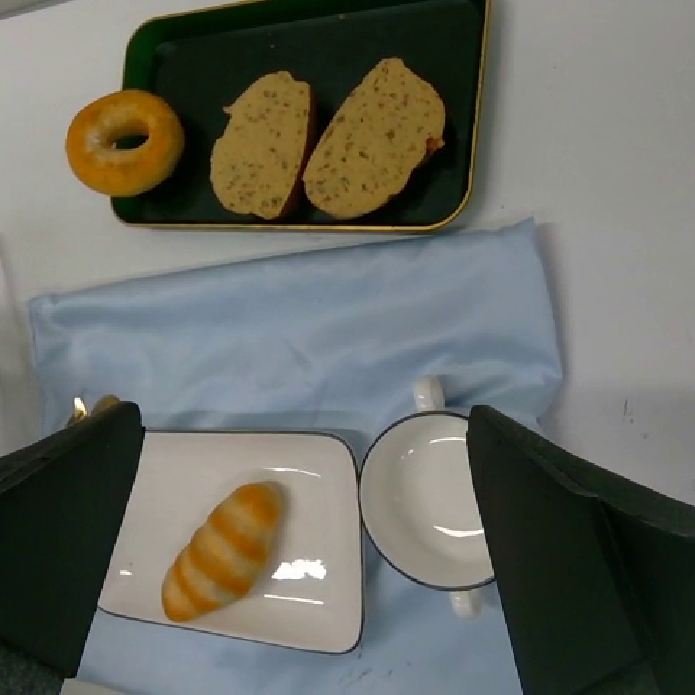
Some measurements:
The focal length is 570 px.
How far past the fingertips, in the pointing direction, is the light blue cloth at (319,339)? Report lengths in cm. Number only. 19.4
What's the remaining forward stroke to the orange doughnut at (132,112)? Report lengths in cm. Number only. 35.8
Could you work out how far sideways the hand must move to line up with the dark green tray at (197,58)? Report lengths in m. left 0.106
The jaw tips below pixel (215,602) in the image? no
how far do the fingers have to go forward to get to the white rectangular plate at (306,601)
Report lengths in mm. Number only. 40
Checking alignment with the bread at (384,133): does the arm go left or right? right
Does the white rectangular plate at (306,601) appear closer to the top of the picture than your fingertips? no
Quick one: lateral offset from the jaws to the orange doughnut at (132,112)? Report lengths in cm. left 15.3
